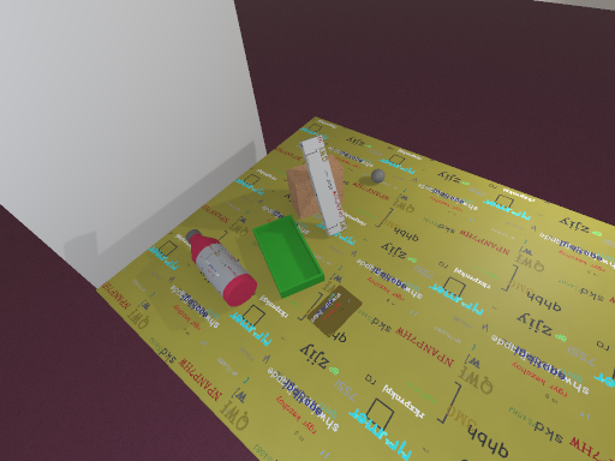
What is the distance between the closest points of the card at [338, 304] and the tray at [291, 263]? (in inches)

1.0 inches

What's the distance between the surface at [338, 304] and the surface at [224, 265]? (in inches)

8.2 inches

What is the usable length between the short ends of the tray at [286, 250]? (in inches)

6.0 inches

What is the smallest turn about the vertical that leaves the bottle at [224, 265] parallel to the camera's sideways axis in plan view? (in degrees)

49°

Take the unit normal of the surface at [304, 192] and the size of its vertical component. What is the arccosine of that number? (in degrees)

90°

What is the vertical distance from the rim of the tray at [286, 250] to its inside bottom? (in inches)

0.7 inches

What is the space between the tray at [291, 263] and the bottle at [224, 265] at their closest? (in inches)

1.2 inches

